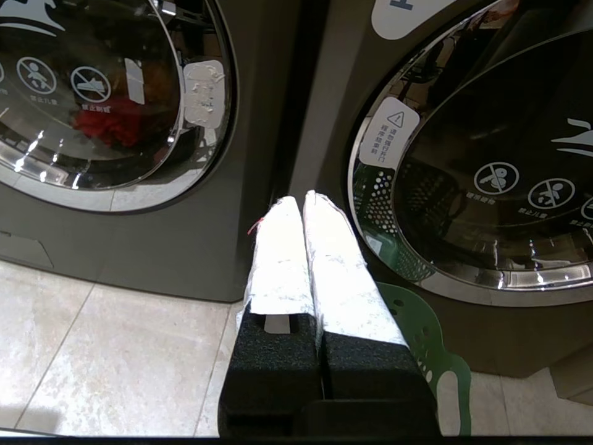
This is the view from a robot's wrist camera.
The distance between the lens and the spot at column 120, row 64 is 51.2 centimetres.
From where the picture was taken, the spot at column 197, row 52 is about 48.3 centimetres away.
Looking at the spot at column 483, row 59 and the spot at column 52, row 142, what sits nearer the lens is the spot at column 483, row 59.
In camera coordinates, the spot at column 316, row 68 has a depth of 48.7 centimetres.
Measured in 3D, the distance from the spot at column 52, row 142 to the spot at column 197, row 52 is 33.0 centimetres.
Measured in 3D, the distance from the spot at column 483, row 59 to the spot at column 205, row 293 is 73.0 centimetres.
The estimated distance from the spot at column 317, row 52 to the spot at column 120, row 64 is 26.0 centimetres.
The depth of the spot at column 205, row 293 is 92.6 centimetres.
